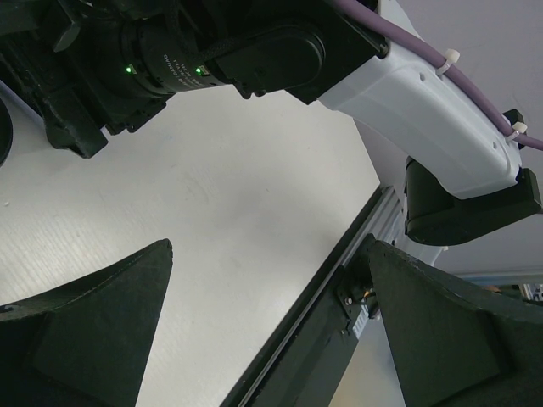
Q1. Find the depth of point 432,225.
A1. Maybe 31.2 centimeters.

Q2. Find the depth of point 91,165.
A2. Maybe 33.5 centimeters.

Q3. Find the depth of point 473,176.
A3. Maybe 25.8 centimeters.

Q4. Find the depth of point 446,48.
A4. Maybe 66.0 centimeters.

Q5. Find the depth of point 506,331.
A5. Maybe 6.1 centimeters.

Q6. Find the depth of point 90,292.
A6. Maybe 8.8 centimeters.

